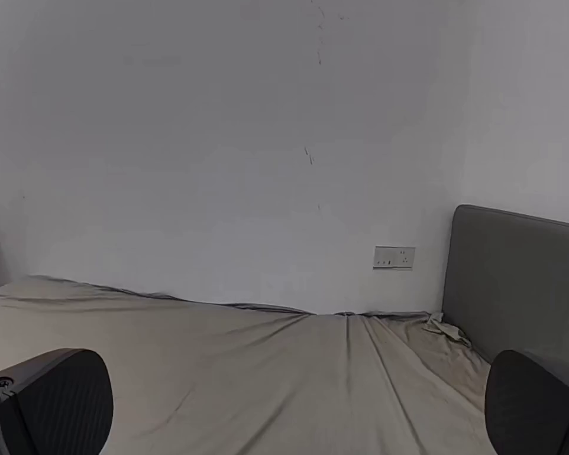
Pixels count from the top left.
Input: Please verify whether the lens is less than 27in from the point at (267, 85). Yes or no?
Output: no
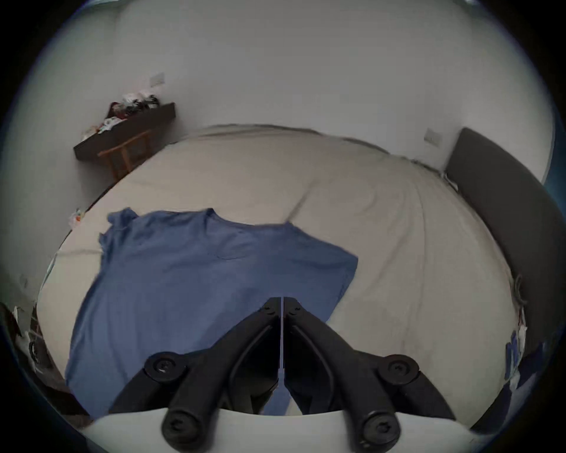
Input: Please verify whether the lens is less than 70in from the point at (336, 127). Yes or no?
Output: yes
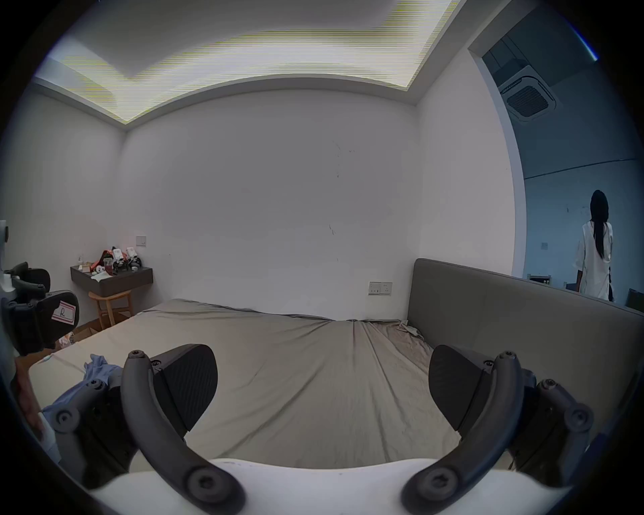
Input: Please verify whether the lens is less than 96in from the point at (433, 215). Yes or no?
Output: yes
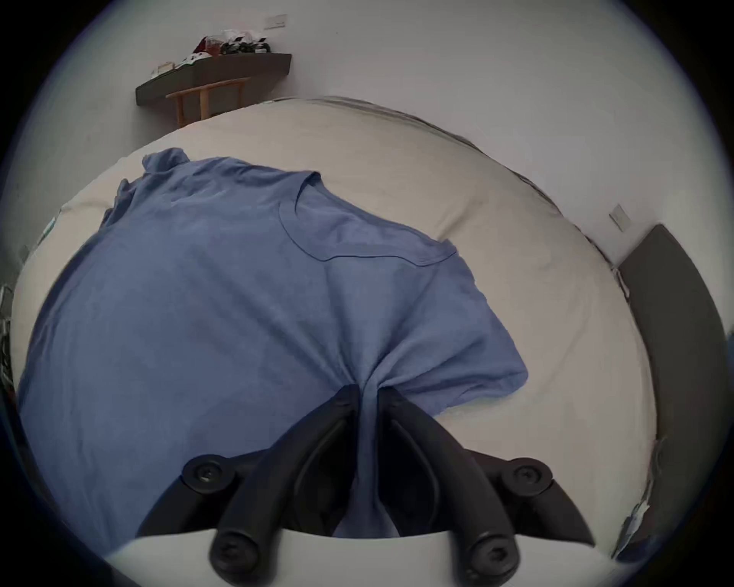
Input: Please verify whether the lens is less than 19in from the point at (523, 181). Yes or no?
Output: no
